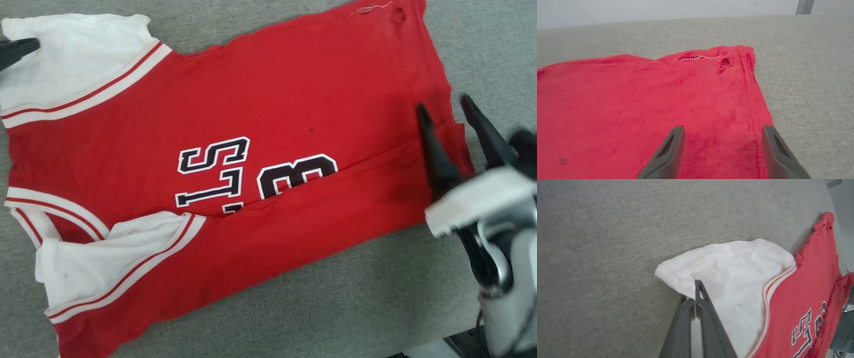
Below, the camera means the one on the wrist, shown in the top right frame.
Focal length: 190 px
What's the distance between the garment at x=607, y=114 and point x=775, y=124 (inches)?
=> As the crow flies, the garment at x=607, y=114 to point x=775, y=124 is 5.7 inches.
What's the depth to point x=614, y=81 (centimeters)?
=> In this image, the depth of point x=614, y=81 is roughly 20.5 centimeters.
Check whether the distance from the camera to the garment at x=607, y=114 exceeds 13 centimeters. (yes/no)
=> Yes
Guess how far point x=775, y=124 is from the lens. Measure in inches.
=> Seen from the camera, point x=775, y=124 lies at a depth of 6.1 inches.
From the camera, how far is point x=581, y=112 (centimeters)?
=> Along the camera's viewing axis, point x=581, y=112 is 18.3 centimeters out.
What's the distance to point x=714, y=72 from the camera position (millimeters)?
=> The camera is separated from point x=714, y=72 by 202 millimeters.
